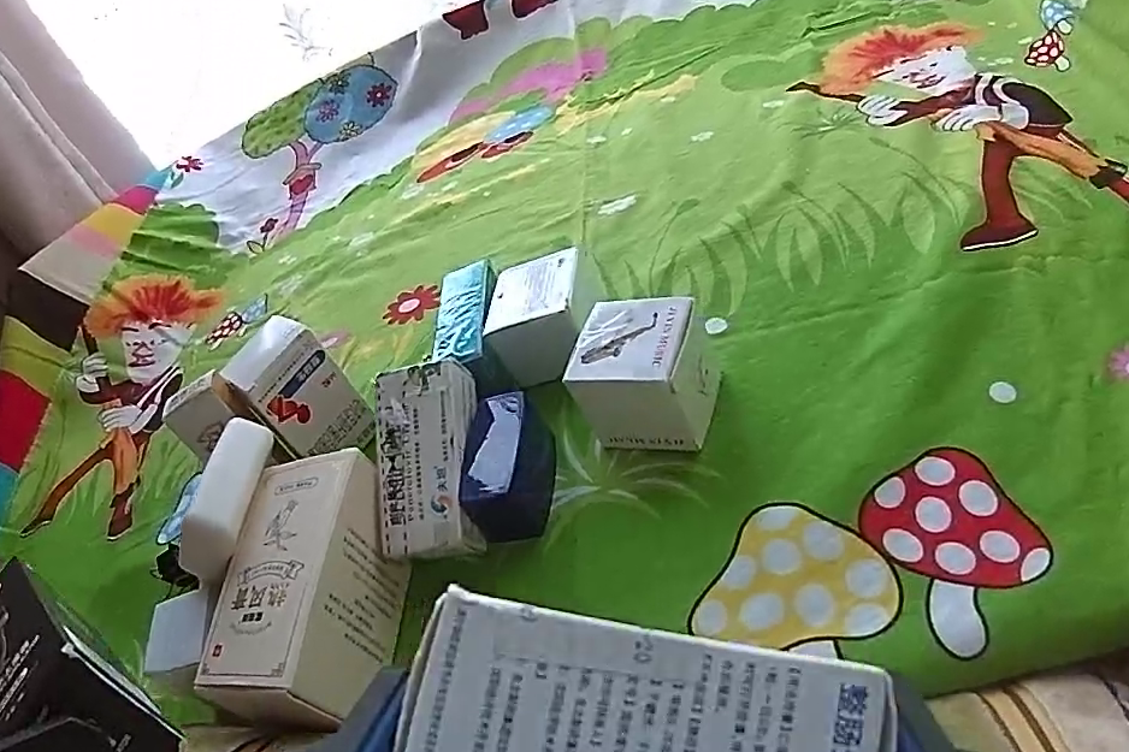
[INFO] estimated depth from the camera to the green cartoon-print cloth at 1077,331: 243 millimetres.
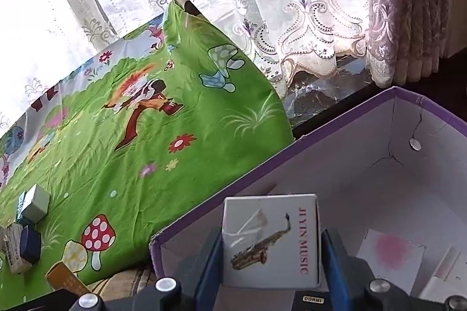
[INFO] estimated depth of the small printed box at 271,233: 108 millimetres.
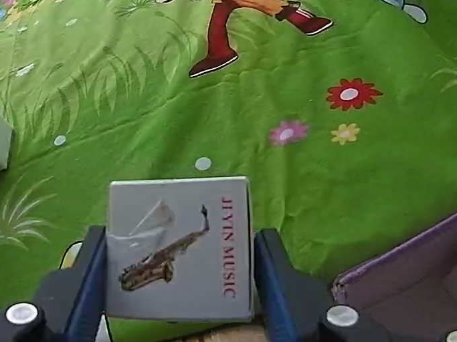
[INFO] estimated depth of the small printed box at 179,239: 107 millimetres.
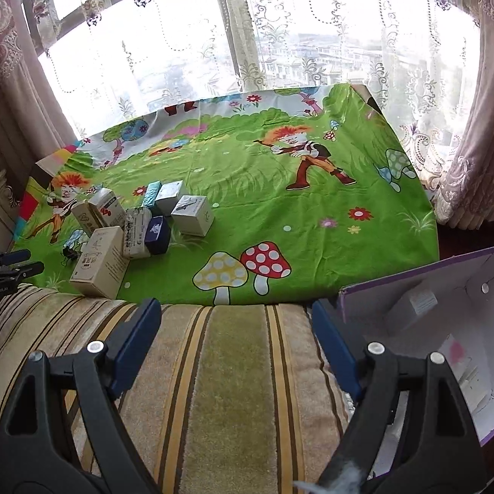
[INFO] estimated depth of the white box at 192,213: 298 millimetres.
